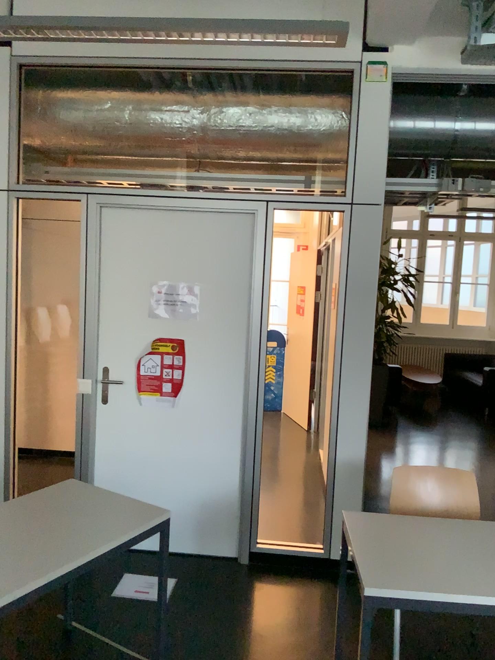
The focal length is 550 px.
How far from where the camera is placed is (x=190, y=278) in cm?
324

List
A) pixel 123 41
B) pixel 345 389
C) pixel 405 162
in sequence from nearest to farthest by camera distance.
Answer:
1. pixel 123 41
2. pixel 345 389
3. pixel 405 162

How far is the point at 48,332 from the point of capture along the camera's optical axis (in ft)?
16.1

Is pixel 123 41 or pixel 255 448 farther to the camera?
pixel 255 448

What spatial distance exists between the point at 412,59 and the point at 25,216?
3.11 metres

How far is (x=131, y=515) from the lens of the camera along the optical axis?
7.21 feet

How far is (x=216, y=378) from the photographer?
3.29 metres

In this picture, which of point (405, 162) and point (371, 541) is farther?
point (405, 162)

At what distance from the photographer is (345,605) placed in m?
2.35

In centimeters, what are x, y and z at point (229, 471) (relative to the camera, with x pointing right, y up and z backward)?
(-10, -90, -332)

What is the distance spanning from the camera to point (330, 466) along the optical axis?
10.6 feet

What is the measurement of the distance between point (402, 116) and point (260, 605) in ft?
9.47

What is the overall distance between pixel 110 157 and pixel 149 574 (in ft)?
8.43

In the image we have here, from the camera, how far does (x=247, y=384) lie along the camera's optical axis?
10.5 feet

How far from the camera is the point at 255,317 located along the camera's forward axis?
315cm

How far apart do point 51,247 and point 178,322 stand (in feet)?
7.04

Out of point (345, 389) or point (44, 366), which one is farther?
point (44, 366)

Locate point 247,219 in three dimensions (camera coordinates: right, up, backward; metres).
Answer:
(0.01, 0.60, -3.18)

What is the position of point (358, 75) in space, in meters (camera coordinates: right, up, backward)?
(0.61, 1.34, -2.97)

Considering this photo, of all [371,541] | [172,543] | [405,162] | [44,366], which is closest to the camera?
[371,541]

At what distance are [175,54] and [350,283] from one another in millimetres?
1466

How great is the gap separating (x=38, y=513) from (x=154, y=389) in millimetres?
1239

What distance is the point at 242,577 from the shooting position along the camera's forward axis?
3.10 meters
